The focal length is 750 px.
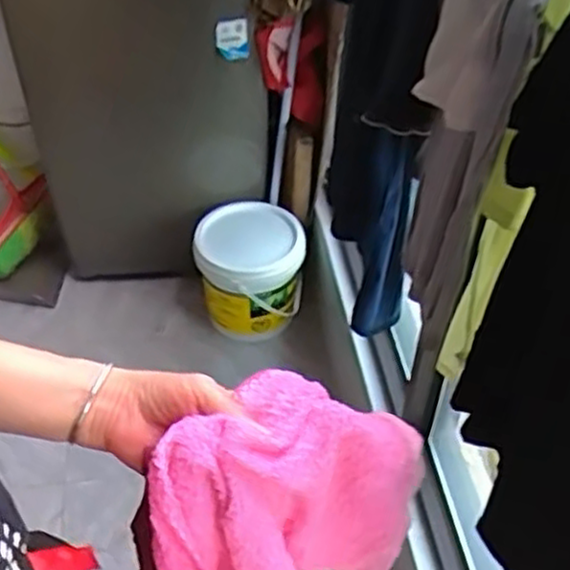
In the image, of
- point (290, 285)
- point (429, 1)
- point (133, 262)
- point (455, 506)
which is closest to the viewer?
point (429, 1)

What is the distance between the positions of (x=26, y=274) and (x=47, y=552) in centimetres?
163.9

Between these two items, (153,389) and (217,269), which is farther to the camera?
(217,269)

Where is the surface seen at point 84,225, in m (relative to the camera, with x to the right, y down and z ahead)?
(-0.526, -0.154, 1.966)

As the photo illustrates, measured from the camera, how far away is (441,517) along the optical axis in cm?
119.7

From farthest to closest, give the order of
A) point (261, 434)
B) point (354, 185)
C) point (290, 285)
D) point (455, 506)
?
1. point (290, 285)
2. point (354, 185)
3. point (455, 506)
4. point (261, 434)

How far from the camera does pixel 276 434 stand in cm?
45.5

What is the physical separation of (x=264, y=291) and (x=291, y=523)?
45.08 inches

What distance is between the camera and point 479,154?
0.65 metres

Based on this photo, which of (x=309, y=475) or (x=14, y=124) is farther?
(x=14, y=124)

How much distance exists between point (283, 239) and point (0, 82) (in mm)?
793

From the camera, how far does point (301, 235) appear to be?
5.855ft

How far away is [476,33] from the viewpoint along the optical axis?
641mm

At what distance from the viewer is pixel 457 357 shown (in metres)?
0.94

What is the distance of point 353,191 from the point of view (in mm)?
1629

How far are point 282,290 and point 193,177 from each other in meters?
0.39

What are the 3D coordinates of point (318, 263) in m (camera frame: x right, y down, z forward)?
(0.076, -0.046, 1.763)

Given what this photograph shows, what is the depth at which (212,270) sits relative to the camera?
168.3 centimetres

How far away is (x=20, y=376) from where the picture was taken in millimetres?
475

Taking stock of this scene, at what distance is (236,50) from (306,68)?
0.17 m

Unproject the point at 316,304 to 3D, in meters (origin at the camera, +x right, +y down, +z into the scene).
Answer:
(0.073, 0.047, 1.774)

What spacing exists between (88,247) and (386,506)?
1.55 meters

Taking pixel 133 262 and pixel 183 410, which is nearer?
pixel 183 410
